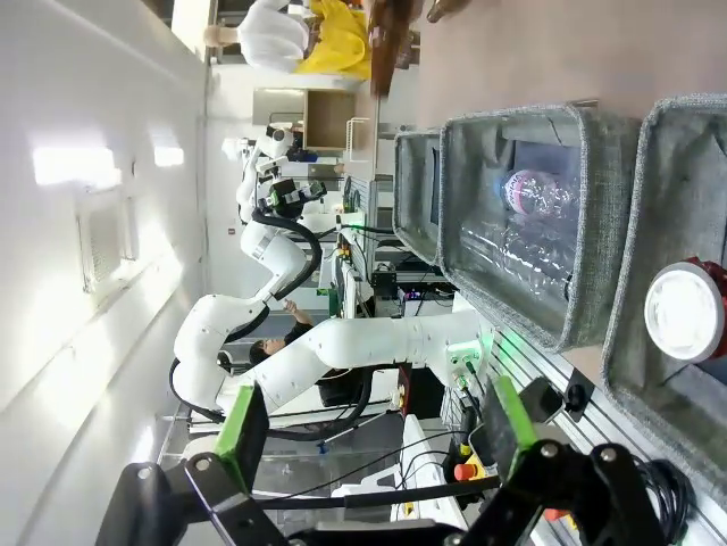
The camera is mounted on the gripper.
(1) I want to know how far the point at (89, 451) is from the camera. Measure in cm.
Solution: 207.7 centimetres or so.
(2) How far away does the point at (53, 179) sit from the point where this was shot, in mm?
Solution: Close to 1854 millimetres.
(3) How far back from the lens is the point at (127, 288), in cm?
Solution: It's 294.9 centimetres away.
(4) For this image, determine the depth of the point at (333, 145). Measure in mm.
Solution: The camera is 2499 millimetres from the point at (333, 145).
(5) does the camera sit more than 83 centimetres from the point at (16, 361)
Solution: yes
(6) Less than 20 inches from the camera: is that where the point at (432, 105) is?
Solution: no
